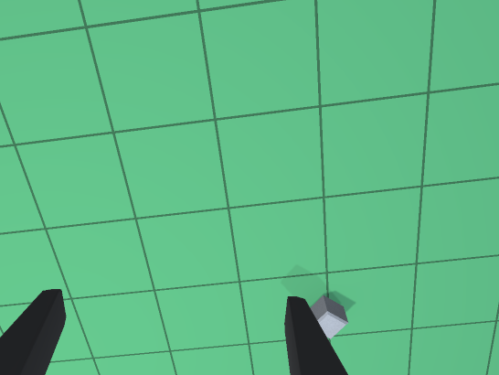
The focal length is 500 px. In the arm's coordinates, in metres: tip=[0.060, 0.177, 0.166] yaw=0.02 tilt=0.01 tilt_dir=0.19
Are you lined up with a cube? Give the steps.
Cube: pixel (329, 316)
Spot straight below the gripper: (202, 86)
Offset right in the image ≈ 0.080 m
Offset up in the image ≈ -0.139 m
Image right, in the arm's axes = (cos(yaw), sin(yaw)) = (cos(0.02), sin(0.02)) = (1.000, 0.020)
Image up, in the arm's axes = (-sin(yaw), cos(yaw)) = (-0.020, 1.000)
Move = offset right × image right + offset up × image up = 0.080 × (1.000, 0.020) + (-0.139) × (-0.020, 1.000) = (0.083, -0.137) m
Goal = tip + move = (0.060, 0.177) + (0.083, -0.137) = (0.143, 0.040) m
Length of the move = √(0.083² + (-0.137)²) = 0.160 m
Lined up (within 0.02 m)? 0.160 ≥ 0.02, so no
